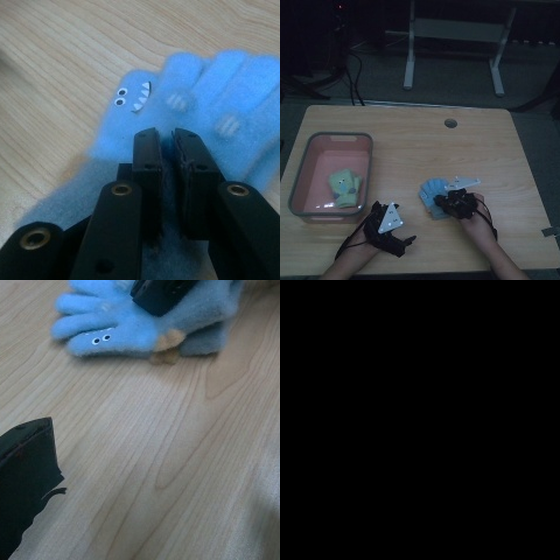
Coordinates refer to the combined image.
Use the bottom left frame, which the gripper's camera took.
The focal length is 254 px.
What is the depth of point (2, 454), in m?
0.064
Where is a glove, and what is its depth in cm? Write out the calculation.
Position in the image: (141, 320)
Endpoints: (55, 321), (229, 321)
Apparent size = 229 - 55 = 174 px
Real size ~ 11.7 cm
Distance = focal length * real size / apparent size = 254 * 11.7 / 174 = 17.1 cm
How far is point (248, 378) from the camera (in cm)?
14.9
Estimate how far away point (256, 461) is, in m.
0.119
